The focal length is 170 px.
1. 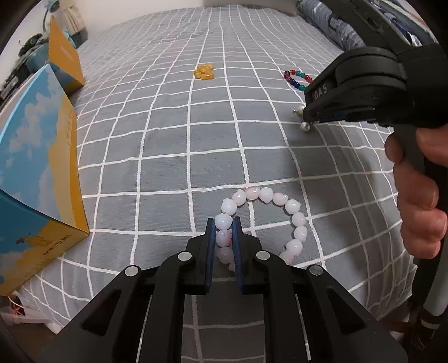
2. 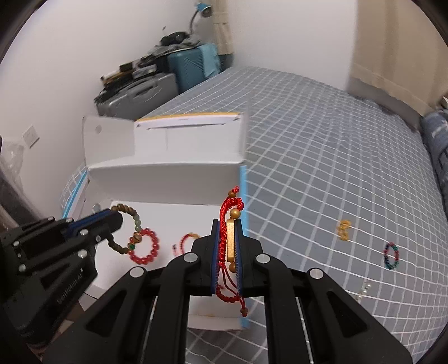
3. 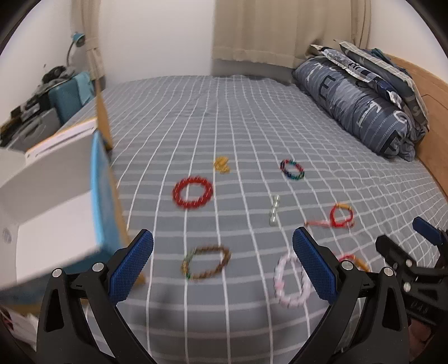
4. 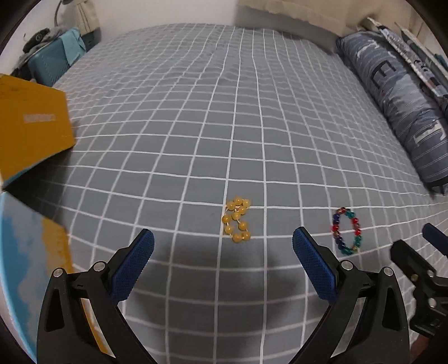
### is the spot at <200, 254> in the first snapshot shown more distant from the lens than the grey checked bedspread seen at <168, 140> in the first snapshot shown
no

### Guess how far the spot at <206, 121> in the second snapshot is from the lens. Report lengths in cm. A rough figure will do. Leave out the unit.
47

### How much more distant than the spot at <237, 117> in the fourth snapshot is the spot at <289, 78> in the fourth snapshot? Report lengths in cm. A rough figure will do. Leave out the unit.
13

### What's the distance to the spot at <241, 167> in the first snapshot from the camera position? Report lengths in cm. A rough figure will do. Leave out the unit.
15

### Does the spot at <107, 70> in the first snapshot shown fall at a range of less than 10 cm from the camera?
no

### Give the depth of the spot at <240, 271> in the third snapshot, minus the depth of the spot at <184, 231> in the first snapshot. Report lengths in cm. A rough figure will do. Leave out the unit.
8

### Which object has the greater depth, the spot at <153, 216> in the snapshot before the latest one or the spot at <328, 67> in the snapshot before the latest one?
spot at <328, 67> in the snapshot before the latest one

